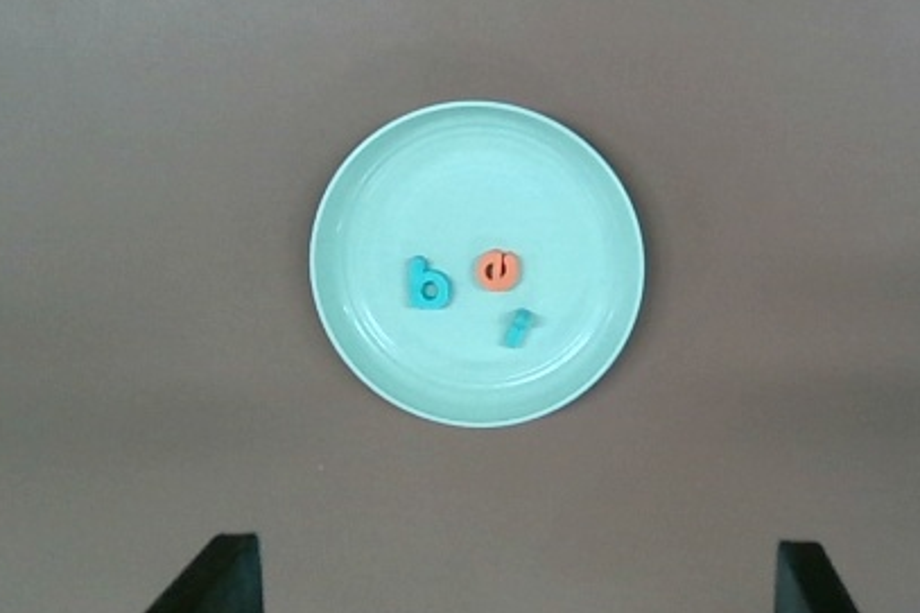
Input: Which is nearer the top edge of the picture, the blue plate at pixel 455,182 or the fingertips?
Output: The blue plate at pixel 455,182
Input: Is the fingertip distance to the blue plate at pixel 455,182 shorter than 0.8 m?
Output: Yes
